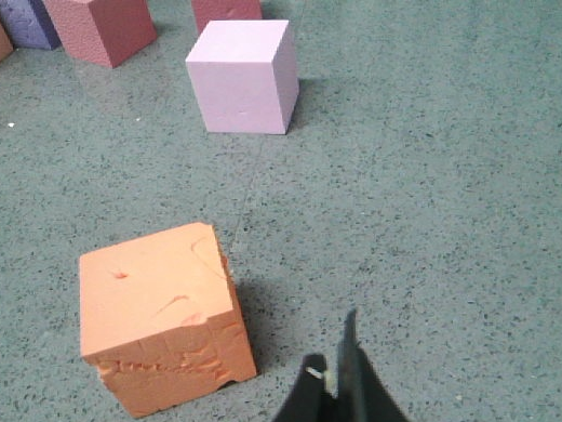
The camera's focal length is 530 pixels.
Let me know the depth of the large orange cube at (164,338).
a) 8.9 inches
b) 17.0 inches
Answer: a)
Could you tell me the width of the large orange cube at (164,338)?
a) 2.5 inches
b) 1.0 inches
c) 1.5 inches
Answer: a)
